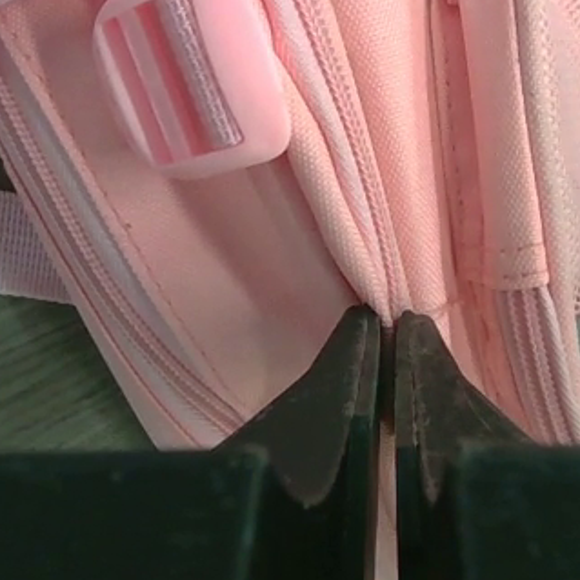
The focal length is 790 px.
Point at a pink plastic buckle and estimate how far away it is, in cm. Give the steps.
Pixel: (180, 37)
Edge pixels: (111, 99), (270, 42)
Span in the image = √((270 - 111)² + (99 - 42)²) = 169 px
Physical span ≈ 2.8 cm
Depth = focal length × physical span / span in the image = 790 × 2.8 / 169 = 13.1 cm
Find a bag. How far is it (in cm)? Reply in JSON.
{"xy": [400, 55], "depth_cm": 14.1}
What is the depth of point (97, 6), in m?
0.13
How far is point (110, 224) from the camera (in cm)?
14.1
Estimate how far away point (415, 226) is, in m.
0.14
